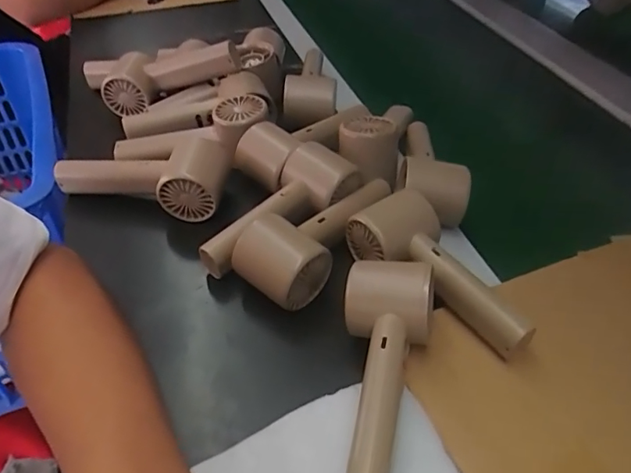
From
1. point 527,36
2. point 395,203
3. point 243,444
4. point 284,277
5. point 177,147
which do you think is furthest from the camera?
point 527,36

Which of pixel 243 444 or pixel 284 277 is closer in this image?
pixel 243 444

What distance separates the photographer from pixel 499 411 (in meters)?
0.33

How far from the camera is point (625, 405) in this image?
0.33 metres

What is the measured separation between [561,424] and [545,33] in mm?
732

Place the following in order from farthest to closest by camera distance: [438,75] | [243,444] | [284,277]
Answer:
1. [438,75]
2. [284,277]
3. [243,444]

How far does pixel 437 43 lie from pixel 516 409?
1085 mm

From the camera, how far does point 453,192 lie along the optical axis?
440 millimetres

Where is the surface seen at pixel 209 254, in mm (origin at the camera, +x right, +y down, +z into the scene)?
(-82, 14, 390)

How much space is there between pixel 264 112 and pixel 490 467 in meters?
0.36

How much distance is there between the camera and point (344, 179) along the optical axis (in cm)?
43.7

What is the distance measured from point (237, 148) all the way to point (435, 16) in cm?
81.8

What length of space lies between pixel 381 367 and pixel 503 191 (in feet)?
4.64

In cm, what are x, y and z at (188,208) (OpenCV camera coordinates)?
(-11.3, -2.5, 44.7)

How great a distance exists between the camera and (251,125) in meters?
0.48

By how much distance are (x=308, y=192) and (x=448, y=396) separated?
202mm

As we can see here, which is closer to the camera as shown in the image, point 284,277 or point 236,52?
point 284,277

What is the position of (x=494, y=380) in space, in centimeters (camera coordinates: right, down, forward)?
(12.2, 9.8, 34.2)

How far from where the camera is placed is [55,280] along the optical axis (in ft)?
1.00

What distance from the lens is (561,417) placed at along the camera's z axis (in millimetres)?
319

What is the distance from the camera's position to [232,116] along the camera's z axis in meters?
0.49

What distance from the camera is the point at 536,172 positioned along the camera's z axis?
146.2 centimetres

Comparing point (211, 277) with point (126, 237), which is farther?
point (126, 237)
